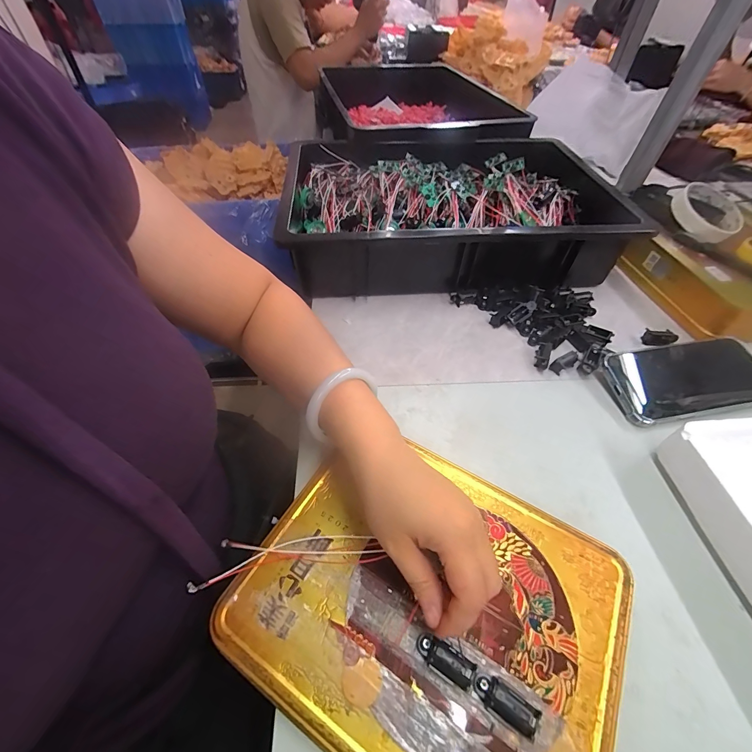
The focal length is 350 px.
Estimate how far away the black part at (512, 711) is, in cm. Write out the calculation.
Opposite edges: (475, 678), (537, 728)
True size ≈ 4.5 cm
Size in pixels = √((537 - 475)² + (728 - 678)²) = 80 px
Depth = focal length × true size / size in pixels = 350 × 4.5 / 80 = 19.7 cm
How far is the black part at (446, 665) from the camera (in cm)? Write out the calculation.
Opposite edges: (417, 639), (473, 680)
True size ≈ 4.2 cm
Size in pixels = √((473 - 417)² + (680 - 639)²) = 69 px
Depth = focal length × true size / size in pixels = 350 × 4.2 / 69 = 21.3 cm
